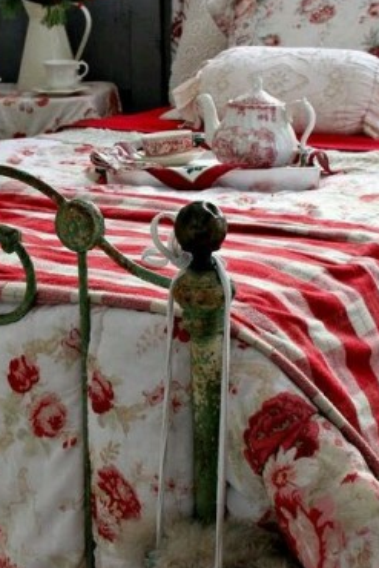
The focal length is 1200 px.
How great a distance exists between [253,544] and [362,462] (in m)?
0.14

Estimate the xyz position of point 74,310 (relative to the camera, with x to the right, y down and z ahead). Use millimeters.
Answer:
(-131, 30, 1361)

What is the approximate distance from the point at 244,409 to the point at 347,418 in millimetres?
117

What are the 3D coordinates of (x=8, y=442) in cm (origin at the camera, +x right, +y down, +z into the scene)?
(-21, 19, 140)

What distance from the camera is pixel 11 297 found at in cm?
140

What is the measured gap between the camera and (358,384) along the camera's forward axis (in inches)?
54.5

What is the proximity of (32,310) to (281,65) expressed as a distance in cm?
140

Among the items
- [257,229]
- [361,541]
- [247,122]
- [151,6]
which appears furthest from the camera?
[151,6]

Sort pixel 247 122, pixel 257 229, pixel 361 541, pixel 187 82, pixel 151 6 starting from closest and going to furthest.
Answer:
pixel 361 541 → pixel 257 229 → pixel 247 122 → pixel 187 82 → pixel 151 6

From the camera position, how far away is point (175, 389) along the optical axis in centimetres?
129

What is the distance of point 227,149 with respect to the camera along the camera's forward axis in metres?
2.25

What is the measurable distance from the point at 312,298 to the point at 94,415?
0.29 m

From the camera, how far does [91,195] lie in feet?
6.63

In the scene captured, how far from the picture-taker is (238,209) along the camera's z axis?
6.37 ft

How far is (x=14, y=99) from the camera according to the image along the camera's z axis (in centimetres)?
342

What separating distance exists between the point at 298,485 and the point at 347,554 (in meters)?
0.08

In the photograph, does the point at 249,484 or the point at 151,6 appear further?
the point at 151,6

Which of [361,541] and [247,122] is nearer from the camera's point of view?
[361,541]

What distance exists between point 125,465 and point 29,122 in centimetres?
220

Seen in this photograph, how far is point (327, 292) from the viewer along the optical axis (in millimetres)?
1460

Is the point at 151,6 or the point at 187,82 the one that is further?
the point at 151,6

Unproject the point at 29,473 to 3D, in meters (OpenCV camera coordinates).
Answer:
(-0.19, 0.22, 1.40)

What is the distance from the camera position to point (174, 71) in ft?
10.3
